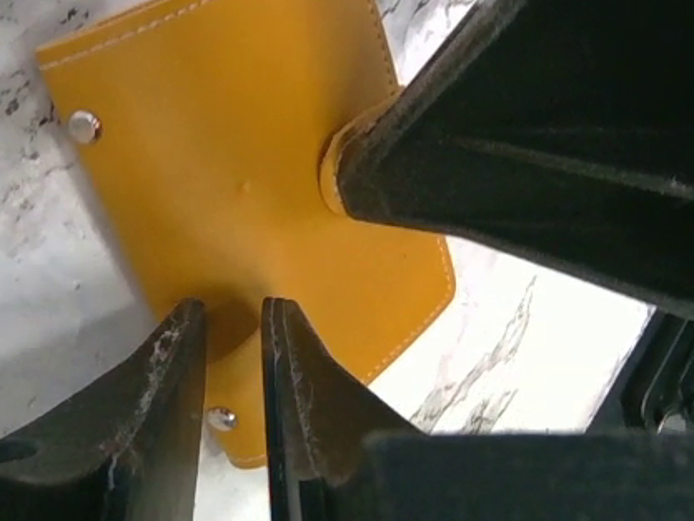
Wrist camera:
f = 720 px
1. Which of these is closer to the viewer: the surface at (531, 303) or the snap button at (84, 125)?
The snap button at (84, 125)
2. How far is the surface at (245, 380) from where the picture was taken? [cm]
16.7 centimetres
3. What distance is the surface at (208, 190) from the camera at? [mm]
151 millimetres
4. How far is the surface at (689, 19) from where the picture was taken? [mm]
102 millimetres
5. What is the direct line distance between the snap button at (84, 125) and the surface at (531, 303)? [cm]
17.8 centimetres
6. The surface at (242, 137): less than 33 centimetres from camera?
Yes
